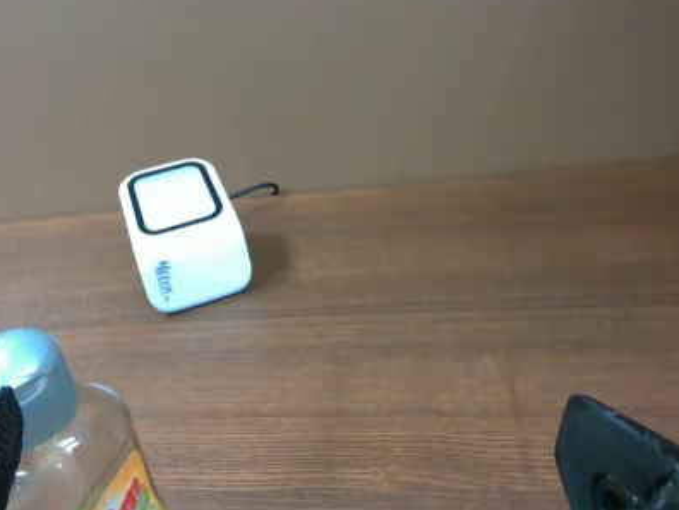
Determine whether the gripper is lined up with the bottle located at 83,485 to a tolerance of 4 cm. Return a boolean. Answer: False
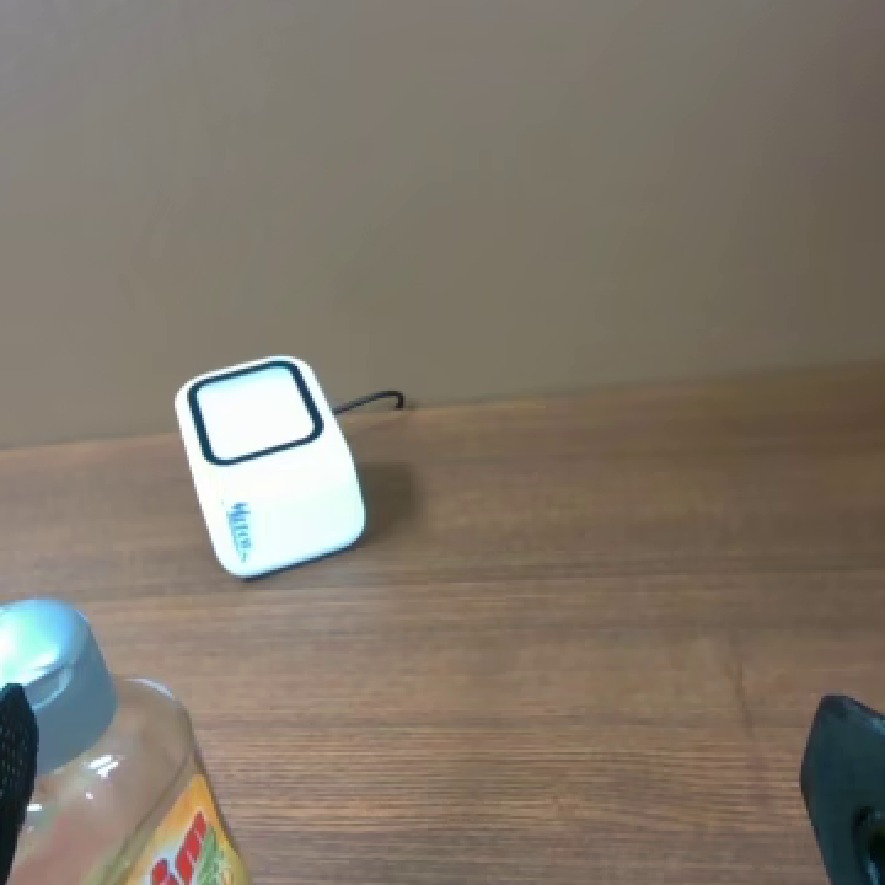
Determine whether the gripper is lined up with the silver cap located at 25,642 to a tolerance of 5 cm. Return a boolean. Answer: False
